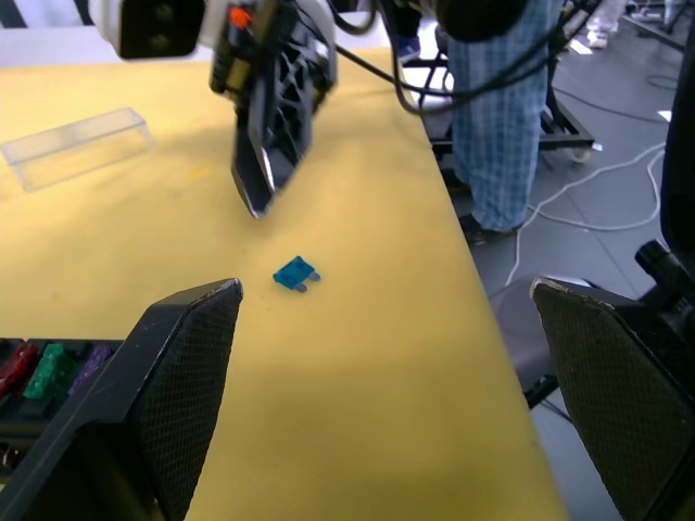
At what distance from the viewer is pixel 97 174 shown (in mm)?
307

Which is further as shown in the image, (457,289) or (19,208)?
(19,208)

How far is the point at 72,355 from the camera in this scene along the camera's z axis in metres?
0.16

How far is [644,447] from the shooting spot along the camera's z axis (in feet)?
0.21

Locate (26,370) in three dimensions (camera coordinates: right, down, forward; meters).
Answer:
(-0.115, 0.040, 0.151)

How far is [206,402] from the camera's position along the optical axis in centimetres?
7.8

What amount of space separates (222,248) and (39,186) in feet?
0.53

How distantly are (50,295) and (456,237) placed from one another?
0.22m

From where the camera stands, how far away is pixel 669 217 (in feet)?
0.67

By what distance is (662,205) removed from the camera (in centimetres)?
20.7

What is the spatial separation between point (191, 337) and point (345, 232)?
0.18m

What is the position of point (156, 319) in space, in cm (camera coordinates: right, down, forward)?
(-3.2, 1.0, 7.2)

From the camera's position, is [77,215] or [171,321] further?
[77,215]

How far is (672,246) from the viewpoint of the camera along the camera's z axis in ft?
0.67

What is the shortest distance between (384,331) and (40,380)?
5.19 inches

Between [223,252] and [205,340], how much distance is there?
166 millimetres

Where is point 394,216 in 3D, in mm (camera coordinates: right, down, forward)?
(28, -26, 260)

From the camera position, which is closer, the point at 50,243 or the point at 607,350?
the point at 607,350

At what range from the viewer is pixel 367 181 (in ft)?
0.95

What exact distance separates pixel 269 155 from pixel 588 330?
15.2 cm

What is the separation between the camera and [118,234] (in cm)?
25.5

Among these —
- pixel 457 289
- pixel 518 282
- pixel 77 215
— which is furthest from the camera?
pixel 518 282

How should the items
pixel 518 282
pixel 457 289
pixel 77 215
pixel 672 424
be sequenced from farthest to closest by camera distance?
pixel 518 282 → pixel 77 215 → pixel 457 289 → pixel 672 424
